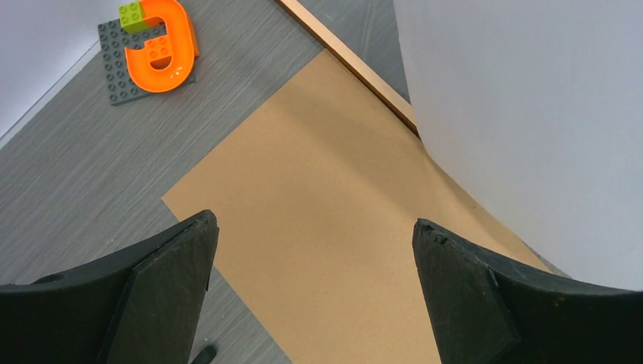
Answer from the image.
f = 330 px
The left/right displacement of the orange toy at (159, 67) relative to the tool tip is 8.7 inches left.
Only counting the approach direction, the orange toy at (159, 67) is forward of the fingertip plane by 13.1 inches.
